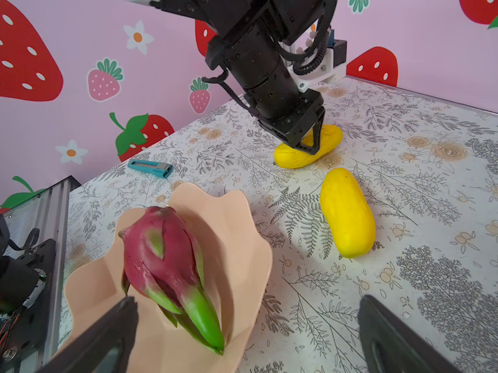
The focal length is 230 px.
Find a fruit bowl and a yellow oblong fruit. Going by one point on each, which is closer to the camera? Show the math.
Fruit bowl: at (170, 361), depth ~ 23.9 cm
Yellow oblong fruit: at (344, 206), depth ~ 26.5 cm
Depths: 23.9 < 26.5
Closer to the camera: fruit bowl
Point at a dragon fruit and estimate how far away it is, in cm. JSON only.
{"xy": [163, 257], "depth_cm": 23.6}
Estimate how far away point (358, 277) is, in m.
0.258
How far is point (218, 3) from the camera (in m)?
0.192
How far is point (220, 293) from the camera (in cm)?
26.2
